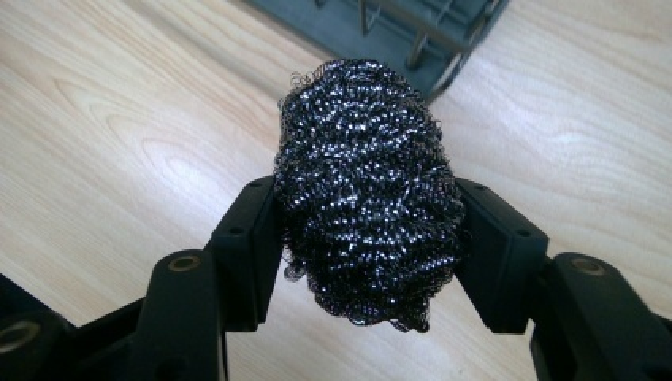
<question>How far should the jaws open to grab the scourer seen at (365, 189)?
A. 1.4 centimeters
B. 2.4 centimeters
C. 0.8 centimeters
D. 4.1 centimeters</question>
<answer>D</answer>
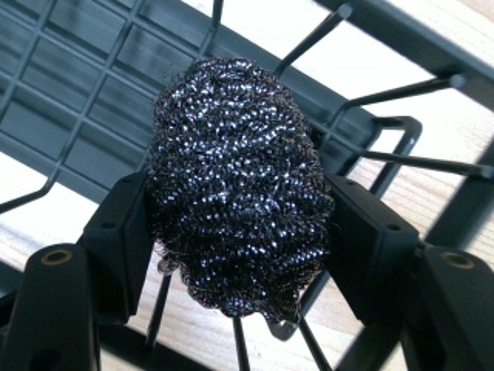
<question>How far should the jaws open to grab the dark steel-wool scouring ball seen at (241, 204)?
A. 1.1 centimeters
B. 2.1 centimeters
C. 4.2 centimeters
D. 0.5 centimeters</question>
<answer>C</answer>
